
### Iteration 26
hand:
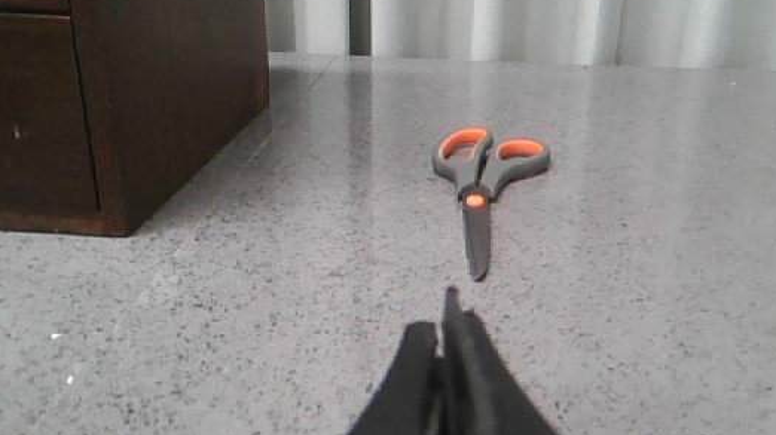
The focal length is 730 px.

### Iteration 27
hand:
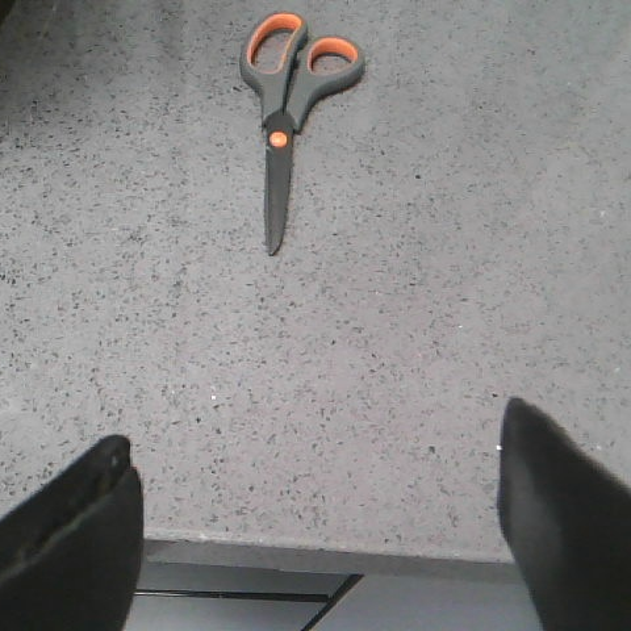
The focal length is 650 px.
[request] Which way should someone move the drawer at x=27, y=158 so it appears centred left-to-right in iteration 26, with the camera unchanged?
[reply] Right.
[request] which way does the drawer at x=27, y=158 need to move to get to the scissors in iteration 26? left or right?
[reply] Right.
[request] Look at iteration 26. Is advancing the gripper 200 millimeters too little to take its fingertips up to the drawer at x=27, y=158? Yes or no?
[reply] Yes.
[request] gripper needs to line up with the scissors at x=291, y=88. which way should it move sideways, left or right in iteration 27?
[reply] Left.
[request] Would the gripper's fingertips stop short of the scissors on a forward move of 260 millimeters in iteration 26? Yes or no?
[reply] Yes.
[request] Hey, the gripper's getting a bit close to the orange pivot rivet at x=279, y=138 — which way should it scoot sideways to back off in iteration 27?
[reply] Right.
